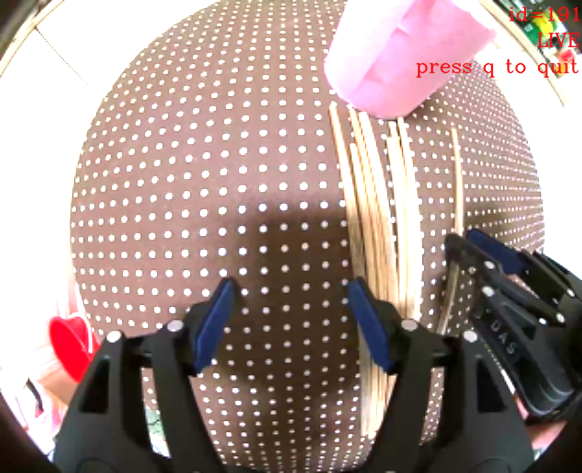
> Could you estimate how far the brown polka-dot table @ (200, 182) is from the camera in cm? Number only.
12.0
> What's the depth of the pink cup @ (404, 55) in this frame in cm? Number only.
7.9
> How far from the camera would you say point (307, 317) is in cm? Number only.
11.9
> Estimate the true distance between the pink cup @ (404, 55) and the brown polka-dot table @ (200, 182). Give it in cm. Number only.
13.2
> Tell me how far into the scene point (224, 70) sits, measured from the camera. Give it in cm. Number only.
12.7
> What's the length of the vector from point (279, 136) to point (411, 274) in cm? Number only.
11.7
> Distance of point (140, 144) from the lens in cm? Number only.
11.7
